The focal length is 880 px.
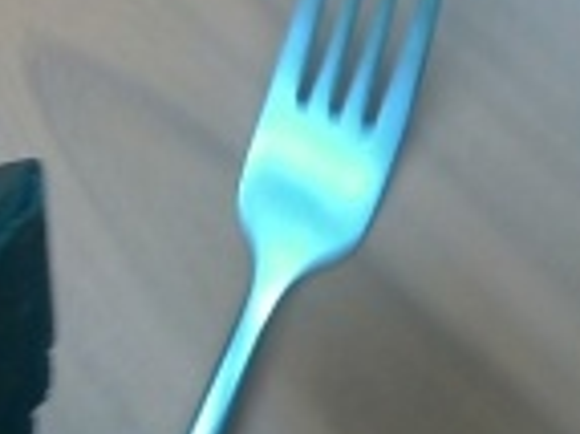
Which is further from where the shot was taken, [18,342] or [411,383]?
[411,383]

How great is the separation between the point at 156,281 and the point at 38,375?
0.060 metres

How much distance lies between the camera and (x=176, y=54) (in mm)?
155

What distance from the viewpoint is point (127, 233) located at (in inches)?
6.01

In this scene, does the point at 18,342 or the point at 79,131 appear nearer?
the point at 18,342

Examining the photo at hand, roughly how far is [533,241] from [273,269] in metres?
0.043

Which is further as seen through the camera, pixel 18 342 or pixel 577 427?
pixel 577 427

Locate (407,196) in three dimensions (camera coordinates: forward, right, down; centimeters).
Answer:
(14.9, 2.0, -0.4)

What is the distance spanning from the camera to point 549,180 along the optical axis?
147 mm

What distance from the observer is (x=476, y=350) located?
0.145 metres

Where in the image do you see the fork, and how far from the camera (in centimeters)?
(302, 180), 15.0 centimeters

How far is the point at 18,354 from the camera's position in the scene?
0.084 meters

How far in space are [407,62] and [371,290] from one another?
0.128ft

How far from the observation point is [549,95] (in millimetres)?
148

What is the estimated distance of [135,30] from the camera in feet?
0.514

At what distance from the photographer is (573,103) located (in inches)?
5.80

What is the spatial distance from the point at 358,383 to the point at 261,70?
5.5 centimetres

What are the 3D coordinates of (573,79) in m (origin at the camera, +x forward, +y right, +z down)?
(0.148, 0.047, -0.023)
